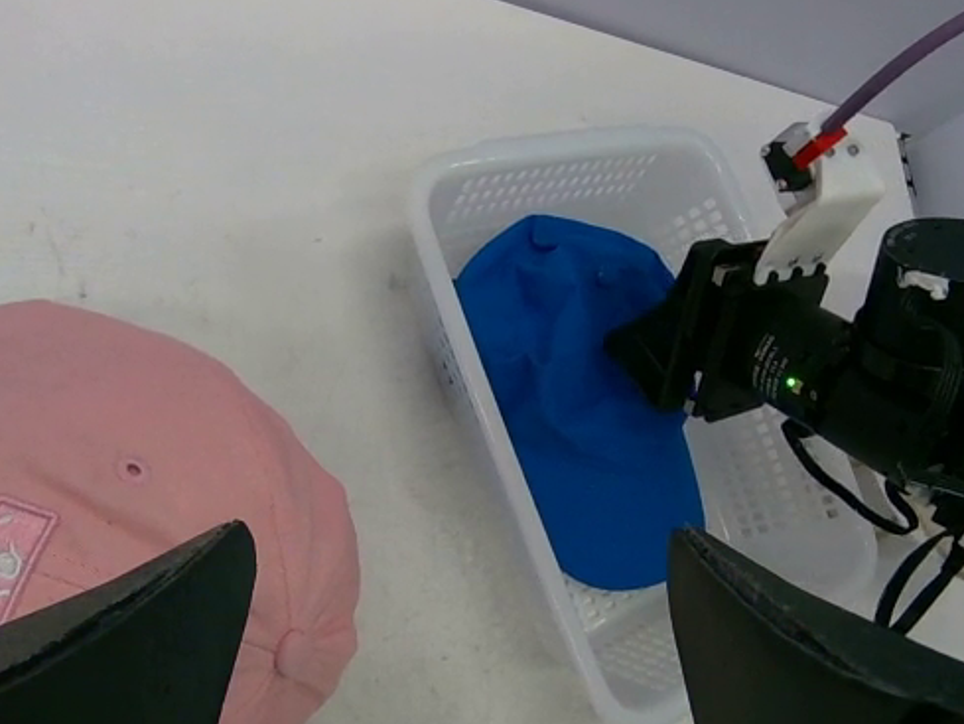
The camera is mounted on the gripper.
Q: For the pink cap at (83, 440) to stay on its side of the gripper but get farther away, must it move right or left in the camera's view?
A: Left.
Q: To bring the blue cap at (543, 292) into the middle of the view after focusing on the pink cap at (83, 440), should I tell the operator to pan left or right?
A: Right.
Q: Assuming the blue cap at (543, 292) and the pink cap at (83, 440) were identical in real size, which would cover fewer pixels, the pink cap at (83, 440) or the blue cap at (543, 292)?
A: The blue cap.
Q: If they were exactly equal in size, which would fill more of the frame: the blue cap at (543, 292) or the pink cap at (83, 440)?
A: The pink cap.
